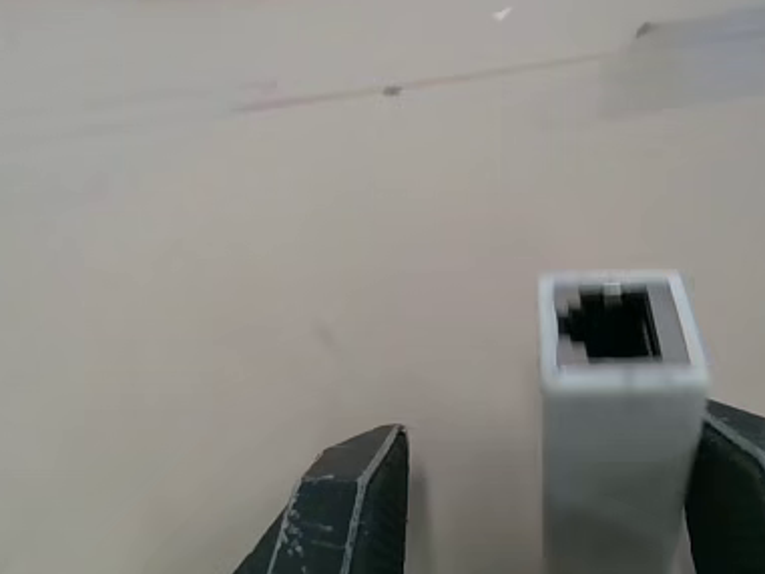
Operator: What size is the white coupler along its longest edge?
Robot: 38 millimetres
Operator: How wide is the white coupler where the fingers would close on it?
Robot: 17 millimetres
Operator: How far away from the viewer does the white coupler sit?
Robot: 83 millimetres
